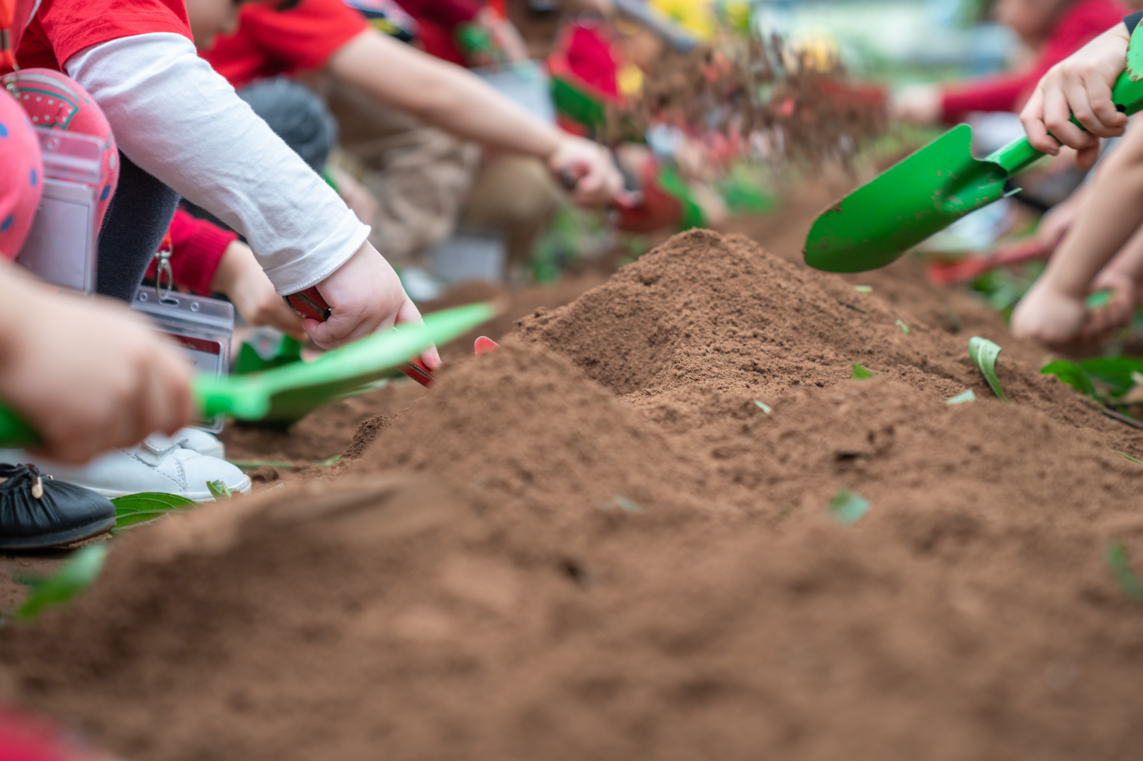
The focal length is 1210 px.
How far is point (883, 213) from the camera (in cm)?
94.7
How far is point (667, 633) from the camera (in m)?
0.53
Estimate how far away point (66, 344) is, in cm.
53.5
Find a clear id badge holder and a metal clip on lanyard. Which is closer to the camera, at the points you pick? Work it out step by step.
Clear id badge holder: pixel (65, 212), depth ≈ 72.3 cm
Metal clip on lanyard: pixel (163, 270), depth ≈ 95.3 cm
Comparison: 72.3 < 95.3
Answer: clear id badge holder
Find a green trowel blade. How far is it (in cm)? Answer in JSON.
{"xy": [330, 370], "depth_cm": 63.2}
